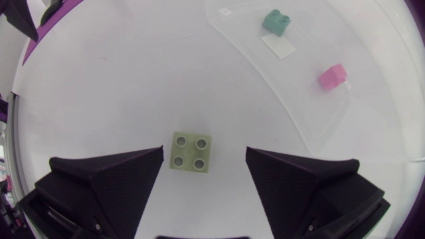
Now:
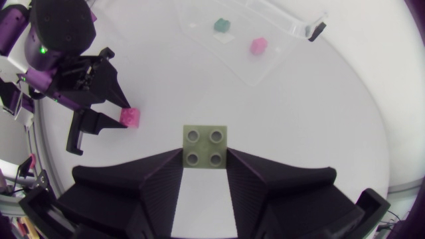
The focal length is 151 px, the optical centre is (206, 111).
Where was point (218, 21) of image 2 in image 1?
[271, 14]
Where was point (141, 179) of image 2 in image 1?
on the gripper
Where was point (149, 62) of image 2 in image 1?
[136, 75]
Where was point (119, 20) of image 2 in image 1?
out of view
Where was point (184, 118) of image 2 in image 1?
[193, 211]
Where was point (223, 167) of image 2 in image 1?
on the gripper
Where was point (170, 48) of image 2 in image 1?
[181, 50]
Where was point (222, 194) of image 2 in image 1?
out of view
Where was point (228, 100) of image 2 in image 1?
hidden
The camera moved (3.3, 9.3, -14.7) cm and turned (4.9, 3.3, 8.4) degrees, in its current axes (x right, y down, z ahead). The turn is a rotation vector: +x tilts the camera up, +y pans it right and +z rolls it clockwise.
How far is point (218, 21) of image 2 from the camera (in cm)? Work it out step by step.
In image 1: (271, 14)
Lens distortion: too large to triangulate
Depth by eye ~ 33.0 cm
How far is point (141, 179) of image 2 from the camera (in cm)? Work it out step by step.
In image 1: it moves with the camera, so can't triangulate
Depth by eye ~ 4.3 cm
